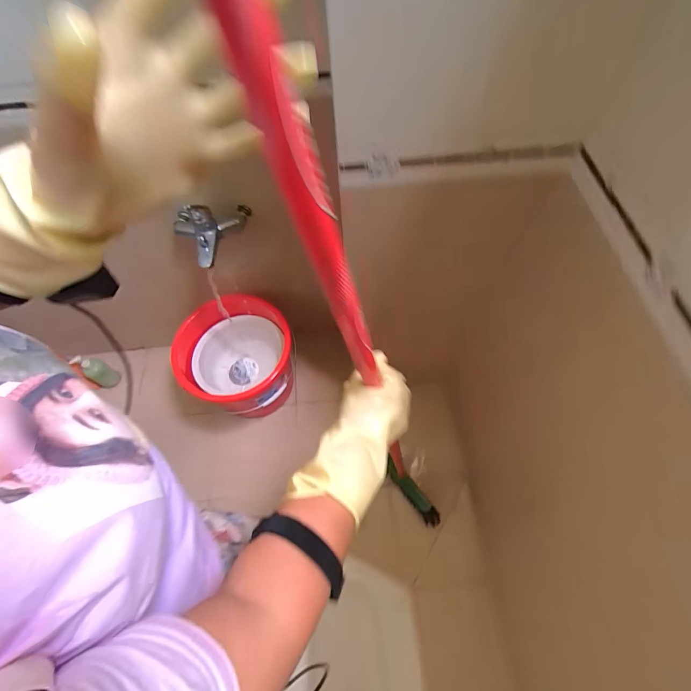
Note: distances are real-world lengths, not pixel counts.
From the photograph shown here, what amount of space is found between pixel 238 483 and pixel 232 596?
3.479 ft

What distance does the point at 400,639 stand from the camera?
105.3cm

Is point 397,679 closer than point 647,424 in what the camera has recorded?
No

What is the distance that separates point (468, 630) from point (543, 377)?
0.776m

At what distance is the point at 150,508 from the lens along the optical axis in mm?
220

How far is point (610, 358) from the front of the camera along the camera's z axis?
0.671 m

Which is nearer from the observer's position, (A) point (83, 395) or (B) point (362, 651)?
(A) point (83, 395)

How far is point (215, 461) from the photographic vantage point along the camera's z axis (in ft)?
4.145

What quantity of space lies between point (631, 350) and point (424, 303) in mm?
385

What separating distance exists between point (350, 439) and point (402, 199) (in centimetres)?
38.1

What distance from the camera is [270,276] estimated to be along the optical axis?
1165 mm

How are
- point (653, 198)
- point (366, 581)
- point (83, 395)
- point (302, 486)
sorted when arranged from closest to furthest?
point (83, 395) → point (302, 486) → point (653, 198) → point (366, 581)

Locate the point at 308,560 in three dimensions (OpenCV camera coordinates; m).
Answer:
(-0.030, 0.174, 0.286)

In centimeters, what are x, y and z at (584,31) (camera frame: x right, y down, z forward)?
(18.0, -23.7, 26.6)

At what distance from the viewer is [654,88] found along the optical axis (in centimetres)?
36.0

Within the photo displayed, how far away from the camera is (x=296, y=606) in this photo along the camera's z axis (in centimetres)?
25.9

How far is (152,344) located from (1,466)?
1323 mm

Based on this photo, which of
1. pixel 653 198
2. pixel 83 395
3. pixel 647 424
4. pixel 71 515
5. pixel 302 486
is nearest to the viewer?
pixel 71 515

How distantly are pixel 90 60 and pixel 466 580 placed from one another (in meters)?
1.281

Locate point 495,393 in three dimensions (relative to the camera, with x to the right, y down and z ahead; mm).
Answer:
(358, 115, 841)

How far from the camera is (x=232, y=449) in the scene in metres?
1.283

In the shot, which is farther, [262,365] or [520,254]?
[262,365]

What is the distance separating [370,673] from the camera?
103.8 cm
